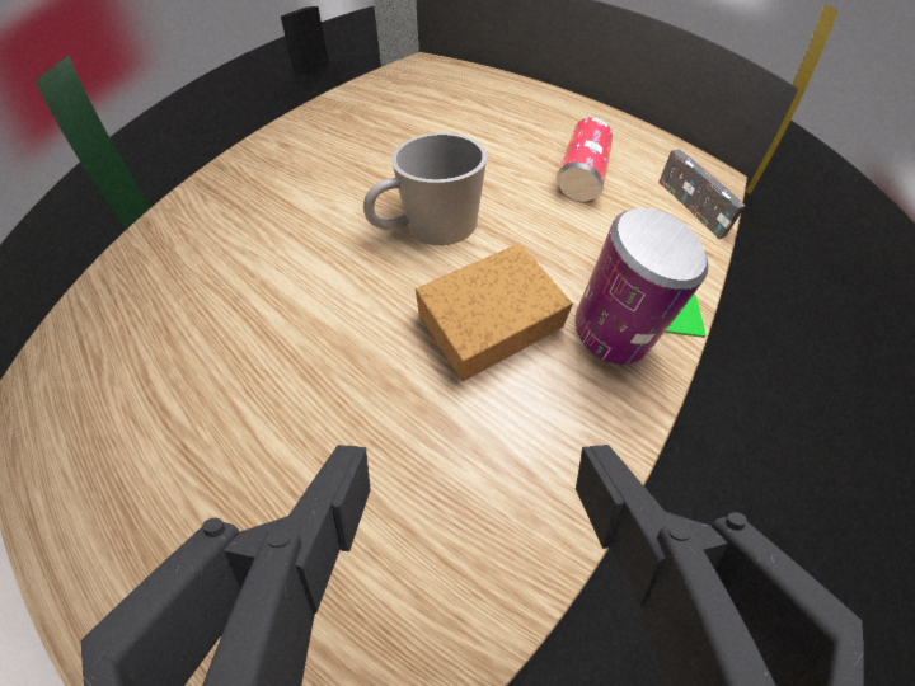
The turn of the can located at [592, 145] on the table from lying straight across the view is 68 degrees.
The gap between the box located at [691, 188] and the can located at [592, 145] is 7 centimetres.
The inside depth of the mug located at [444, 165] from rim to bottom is 8 centimetres.
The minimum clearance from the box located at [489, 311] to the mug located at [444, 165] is 5 centimetres.
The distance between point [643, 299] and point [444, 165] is 24 centimetres.
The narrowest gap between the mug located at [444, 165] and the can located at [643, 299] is 12 centimetres.
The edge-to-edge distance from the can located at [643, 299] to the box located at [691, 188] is 18 centimetres.
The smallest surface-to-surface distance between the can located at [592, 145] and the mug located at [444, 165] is 9 centimetres.
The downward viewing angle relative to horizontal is 60 degrees.
